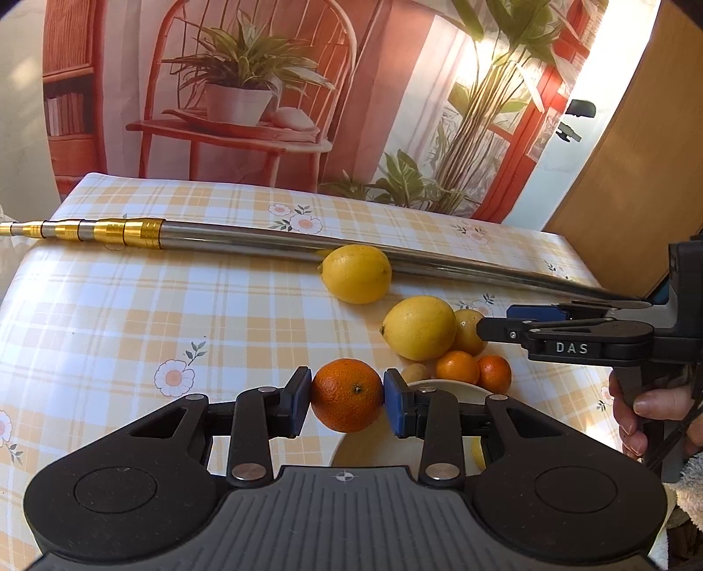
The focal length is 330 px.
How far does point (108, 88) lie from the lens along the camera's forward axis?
453mm

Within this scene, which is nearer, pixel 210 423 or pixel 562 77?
pixel 210 423

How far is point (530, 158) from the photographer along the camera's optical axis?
0.673 metres

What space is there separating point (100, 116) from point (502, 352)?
869 millimetres

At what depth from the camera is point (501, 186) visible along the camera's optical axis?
2.401 feet

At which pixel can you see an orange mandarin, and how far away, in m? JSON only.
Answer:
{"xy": [347, 389], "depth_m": 0.134}

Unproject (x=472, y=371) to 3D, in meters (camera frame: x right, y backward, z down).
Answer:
(0.107, -0.256, 0.062)

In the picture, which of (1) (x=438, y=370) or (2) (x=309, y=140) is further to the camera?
(2) (x=309, y=140)

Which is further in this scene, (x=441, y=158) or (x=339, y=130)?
(x=441, y=158)

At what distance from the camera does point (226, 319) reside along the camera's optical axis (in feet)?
0.859

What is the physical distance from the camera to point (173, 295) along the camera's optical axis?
0.261 m

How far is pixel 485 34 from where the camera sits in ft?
1.496

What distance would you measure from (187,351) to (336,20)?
602 mm

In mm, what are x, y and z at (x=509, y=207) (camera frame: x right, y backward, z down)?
(437, -777, -239)

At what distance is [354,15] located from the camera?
440 mm

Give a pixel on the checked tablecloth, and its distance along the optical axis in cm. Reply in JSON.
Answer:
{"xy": [176, 308], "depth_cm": 25.4}

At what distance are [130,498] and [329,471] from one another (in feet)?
0.136

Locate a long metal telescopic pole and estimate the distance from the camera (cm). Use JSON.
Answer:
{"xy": [264, 240], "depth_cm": 30.3}

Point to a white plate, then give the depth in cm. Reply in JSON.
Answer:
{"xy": [395, 452], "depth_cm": 21.8}

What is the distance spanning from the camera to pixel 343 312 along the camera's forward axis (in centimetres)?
30.2

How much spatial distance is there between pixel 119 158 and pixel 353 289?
693 millimetres

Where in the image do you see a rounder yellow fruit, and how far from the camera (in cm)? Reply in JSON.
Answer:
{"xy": [469, 332], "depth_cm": 27.5}
